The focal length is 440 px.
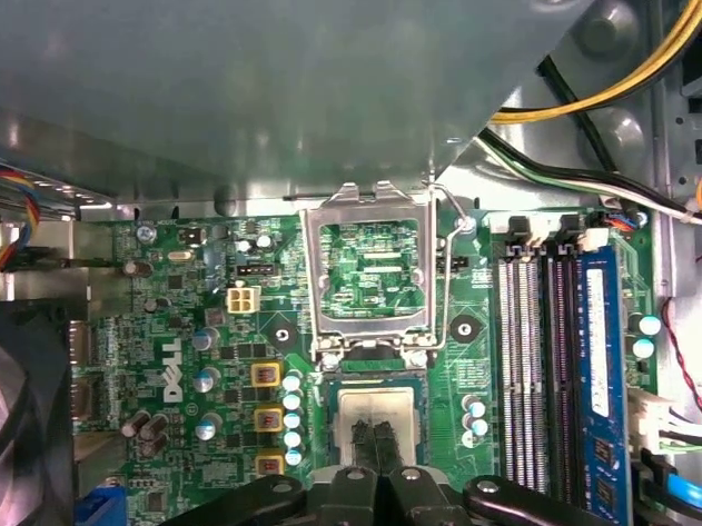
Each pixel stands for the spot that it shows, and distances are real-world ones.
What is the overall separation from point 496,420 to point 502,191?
9.8 centimetres

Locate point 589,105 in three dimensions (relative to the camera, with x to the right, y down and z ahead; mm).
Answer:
(78, -52, 143)

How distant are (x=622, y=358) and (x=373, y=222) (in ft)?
0.334

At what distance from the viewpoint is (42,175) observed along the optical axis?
136 mm

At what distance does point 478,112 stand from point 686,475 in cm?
20.4

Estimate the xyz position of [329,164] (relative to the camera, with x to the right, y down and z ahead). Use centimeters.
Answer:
(-0.7, -3.1, 14.0)

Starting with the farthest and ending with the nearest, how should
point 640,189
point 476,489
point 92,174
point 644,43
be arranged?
1. point 644,43
2. point 640,189
3. point 92,174
4. point 476,489

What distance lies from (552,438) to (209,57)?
183mm

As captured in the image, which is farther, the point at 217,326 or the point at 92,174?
the point at 217,326

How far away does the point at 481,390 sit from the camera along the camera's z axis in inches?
7.15

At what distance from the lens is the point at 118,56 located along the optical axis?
6.9 centimetres

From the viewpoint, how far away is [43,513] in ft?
0.409

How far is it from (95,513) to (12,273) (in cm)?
9.5

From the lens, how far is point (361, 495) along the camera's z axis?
0.095m

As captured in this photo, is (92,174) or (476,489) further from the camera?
(92,174)

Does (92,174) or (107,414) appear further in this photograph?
(107,414)

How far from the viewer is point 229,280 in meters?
0.183

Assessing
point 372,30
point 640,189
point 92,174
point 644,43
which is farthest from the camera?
point 644,43

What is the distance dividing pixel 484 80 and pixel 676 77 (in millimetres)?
167

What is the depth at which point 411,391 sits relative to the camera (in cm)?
17.6

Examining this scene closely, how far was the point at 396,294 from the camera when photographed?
0.602 feet

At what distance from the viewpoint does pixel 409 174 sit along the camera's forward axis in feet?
0.515

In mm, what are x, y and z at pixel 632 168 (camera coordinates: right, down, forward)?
(126, -42, 196)
